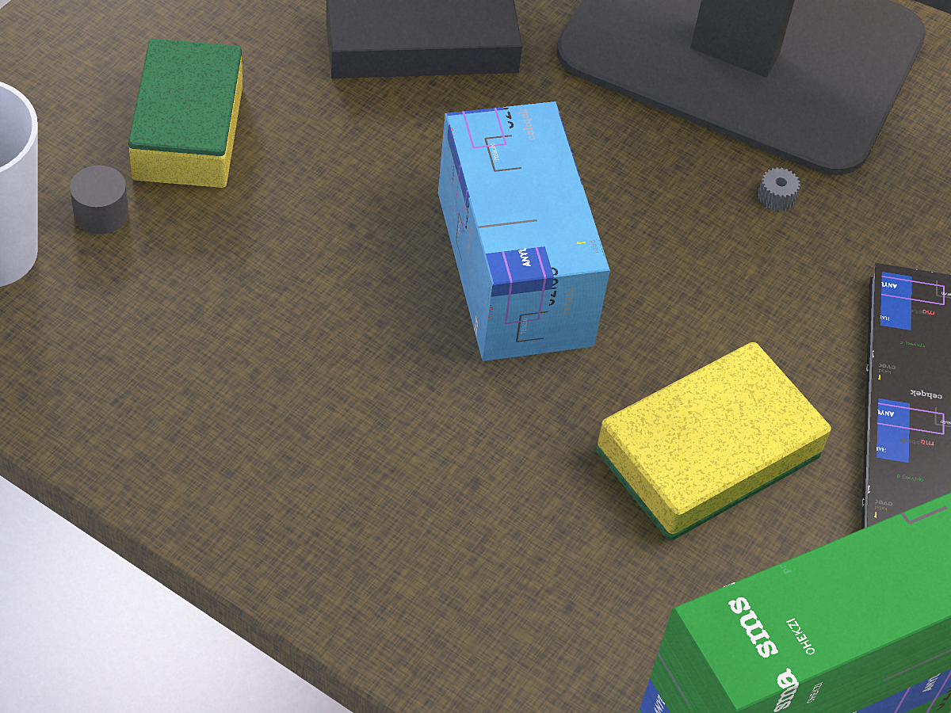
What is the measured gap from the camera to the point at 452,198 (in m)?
1.183

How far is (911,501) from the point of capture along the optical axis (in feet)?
3.613

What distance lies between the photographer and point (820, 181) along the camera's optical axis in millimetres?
1260

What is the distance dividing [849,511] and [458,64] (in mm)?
398

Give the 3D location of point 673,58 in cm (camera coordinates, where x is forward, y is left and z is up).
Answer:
(130.1, -13.2, 19.9)

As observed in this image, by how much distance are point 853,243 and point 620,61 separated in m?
0.200

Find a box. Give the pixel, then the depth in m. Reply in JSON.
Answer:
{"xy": [422, 37], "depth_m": 1.272}

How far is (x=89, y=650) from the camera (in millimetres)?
1823

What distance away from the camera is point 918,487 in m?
1.107

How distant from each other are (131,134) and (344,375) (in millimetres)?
205

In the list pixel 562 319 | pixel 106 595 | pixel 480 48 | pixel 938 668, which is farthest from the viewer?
pixel 106 595

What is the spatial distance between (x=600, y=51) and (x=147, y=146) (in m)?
0.314

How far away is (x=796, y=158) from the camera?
1.261 meters

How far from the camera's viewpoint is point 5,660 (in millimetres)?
1811

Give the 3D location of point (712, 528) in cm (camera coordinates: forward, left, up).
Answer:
(109.8, -13.3, -9.7)

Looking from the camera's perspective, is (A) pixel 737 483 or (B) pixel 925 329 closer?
(A) pixel 737 483

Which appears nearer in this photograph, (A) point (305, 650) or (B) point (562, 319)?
(A) point (305, 650)

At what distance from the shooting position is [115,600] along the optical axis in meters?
1.855
